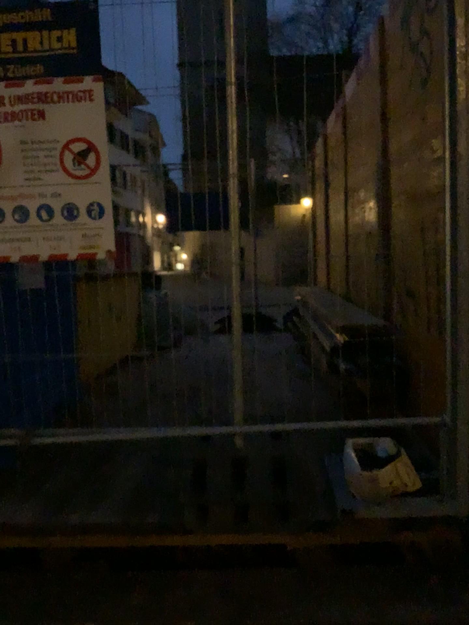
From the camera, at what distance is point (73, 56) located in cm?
177

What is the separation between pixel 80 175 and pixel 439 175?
4.25ft

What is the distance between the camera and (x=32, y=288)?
2.16m

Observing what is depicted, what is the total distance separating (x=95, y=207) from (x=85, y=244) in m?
0.13

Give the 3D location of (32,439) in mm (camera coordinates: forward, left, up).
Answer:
(1876, 723, -480)

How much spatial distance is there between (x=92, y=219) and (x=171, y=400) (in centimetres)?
177

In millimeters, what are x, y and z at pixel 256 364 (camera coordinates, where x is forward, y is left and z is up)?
(4160, -183, -463)

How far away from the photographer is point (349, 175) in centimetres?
413

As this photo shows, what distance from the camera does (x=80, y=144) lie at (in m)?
1.80

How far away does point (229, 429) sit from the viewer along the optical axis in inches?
74.9

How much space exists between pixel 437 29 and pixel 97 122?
4.12 feet

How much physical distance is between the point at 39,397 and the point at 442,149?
1.95 meters

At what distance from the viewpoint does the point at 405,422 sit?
1827 millimetres

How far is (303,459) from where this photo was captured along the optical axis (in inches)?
91.0

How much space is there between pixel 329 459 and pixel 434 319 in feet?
2.44

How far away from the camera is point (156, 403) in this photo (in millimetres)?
3338

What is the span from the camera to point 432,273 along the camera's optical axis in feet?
6.05

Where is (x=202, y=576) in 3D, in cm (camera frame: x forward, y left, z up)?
(192, 11, -99)
